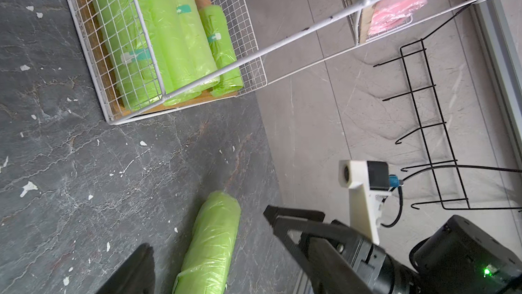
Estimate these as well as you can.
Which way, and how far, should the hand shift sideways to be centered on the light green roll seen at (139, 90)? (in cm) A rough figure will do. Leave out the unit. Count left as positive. 9
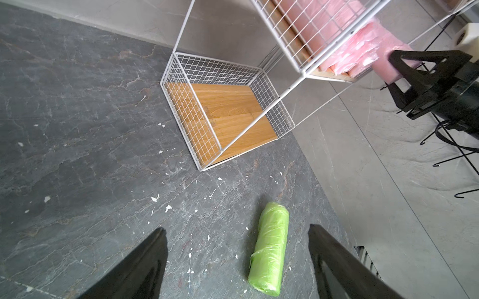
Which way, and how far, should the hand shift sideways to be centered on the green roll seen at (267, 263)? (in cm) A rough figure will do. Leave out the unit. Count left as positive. -5
